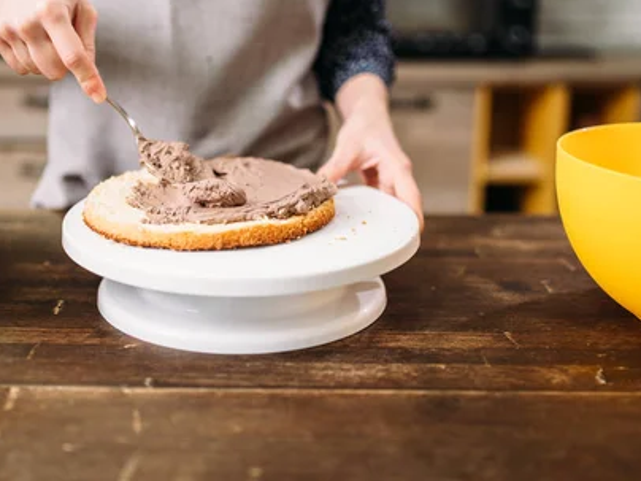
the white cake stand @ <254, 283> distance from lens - 884 mm
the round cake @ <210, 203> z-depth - 994 mm
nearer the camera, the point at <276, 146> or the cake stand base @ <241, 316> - the cake stand base @ <241, 316>
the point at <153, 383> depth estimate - 868 mm
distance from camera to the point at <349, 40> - 1452 mm
